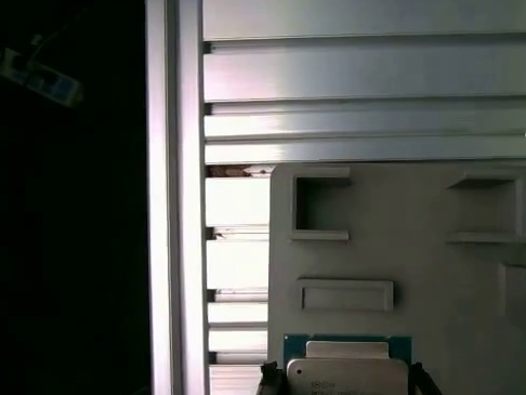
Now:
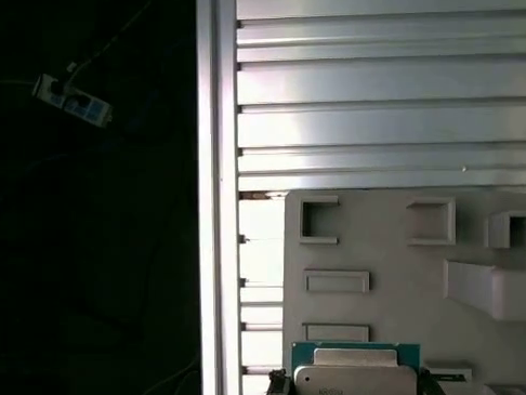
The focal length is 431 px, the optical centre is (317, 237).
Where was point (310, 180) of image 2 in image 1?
[306, 149]
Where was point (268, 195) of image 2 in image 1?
[248, 171]
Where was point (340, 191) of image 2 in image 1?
[349, 164]
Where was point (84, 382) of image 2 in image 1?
[54, 391]
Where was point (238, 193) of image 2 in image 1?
[205, 167]
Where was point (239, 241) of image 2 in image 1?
[206, 237]
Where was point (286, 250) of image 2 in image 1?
[272, 250]
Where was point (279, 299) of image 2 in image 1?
[263, 319]
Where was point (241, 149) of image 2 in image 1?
[210, 106]
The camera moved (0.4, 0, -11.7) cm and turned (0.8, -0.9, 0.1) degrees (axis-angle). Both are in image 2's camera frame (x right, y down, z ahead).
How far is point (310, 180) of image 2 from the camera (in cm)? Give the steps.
In image 1: (306, 149)
Lens distortion: small
Without the rotation = (306, 149) rotated by (-0.8, 0.9, -0.1) degrees = (313, 155)
Shift in y = 155 − 180 = -25 px
Pixels from centre = 155 − 237 = -82 px
Depth = (focal length × move down − pixels from centre × move ahead) / shift = (431 × 0 − (-82) × (-11.7)) / (-25) = (0 − 959.4) / (-25) = -959.4 / (-25) = 38.4 cm
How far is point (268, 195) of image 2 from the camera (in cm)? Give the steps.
In image 1: (248, 171)
Lens distortion: small
Without the rotation = (248, 171) rotated by (-0.8, 0.9, -0.1) degrees = (255, 177)
Shift in y = 177 − 195 = -18 px
Pixels from centre = 177 − 237 = -60 px
Depth = (focal length × move down − pixels from centre × move ahead) / shift = (431 × 0 − (-60) × (-11.7)) / (-18) = (0 − 702) / (-18) = -702 / (-18) = 39.0 cm
